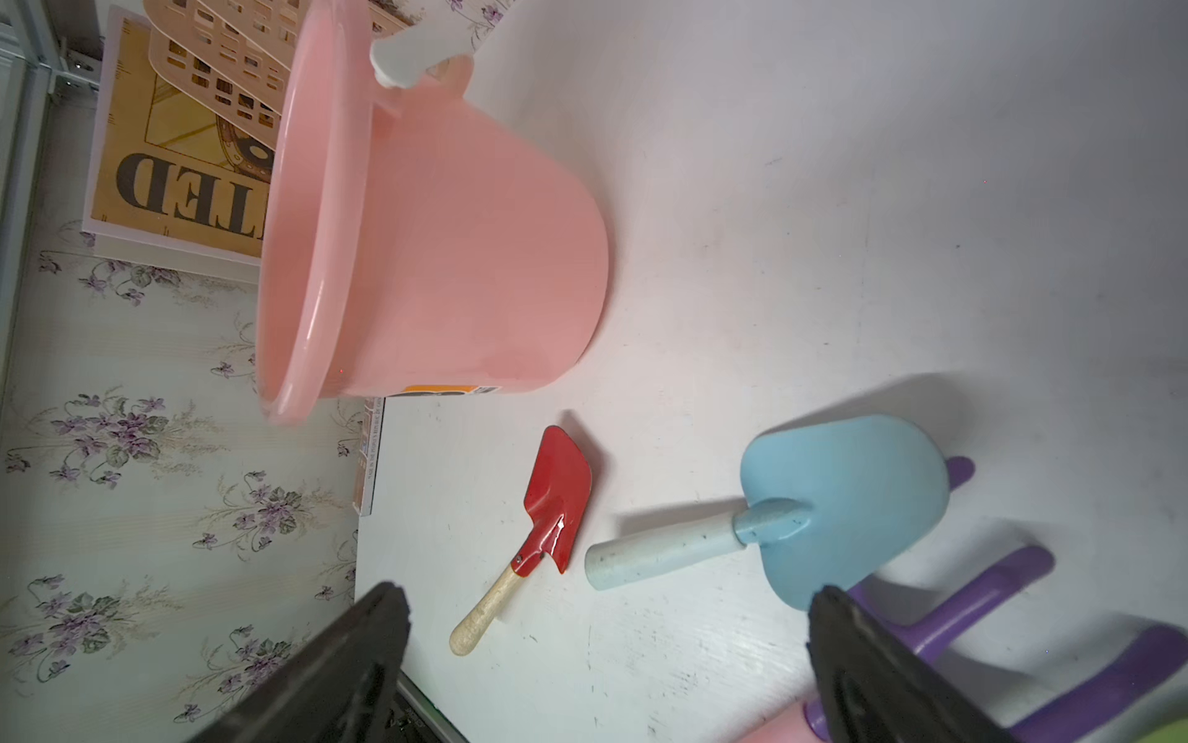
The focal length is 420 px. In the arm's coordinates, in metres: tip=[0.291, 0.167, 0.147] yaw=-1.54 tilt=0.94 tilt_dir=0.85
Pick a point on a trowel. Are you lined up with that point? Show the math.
Trowel: at (847, 483)
Where the gripper would land, going straight down: (814, 517)
Gap right in the picture ≈ 0.016 m
Gap up in the picture ≈ 0.015 m
Picture right, in the arm's axes = (cos(yaw), sin(yaw)) = (cos(-1.54), sin(-1.54)) = (0.031, -1.000)
Picture up, in the arm's axes = (-sin(yaw), cos(yaw)) = (1.000, 0.031)
Move = gap right × picture right + gap up × picture up = 0.016 × (0.031, -1.000) + 0.015 × (1.000, 0.031) = (0.015, -0.016) m
Target = tip + move = (0.291, 0.167) + (0.015, -0.016) = (0.306, 0.151) m
Distance to move = √(0.015² + (-0.016)²) = 0.022 m
Lined up (within 0.02 m)? 0.022 ≥ 0.02, so no
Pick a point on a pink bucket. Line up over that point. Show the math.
Pink bucket: at (435, 267)
Where the gripper would land, going straight down: (814, 517)
Gap right in the picture ≈ -0.124 m
Gap up in the picture ≈ 0.109 m
Picture right, in the arm's axes = (cos(yaw), sin(yaw)) = (cos(-1.54), sin(-1.54)) = (0.031, -1.000)
Picture up, in the arm's axes = (-sin(yaw), cos(yaw)) = (1.000, 0.031)
Move = gap right × picture right + gap up × picture up = -0.124 × (0.031, -1.000) + 0.109 × (1.000, 0.031) = (0.105, 0.127) m
Target = tip + move = (0.291, 0.167) + (0.105, 0.127) = (0.396, 0.294) m
Distance to move = √(0.105² + 0.127²) = 0.165 m
Lined up already (within 0.02 m)? 0.165 ≥ 0.02, so no
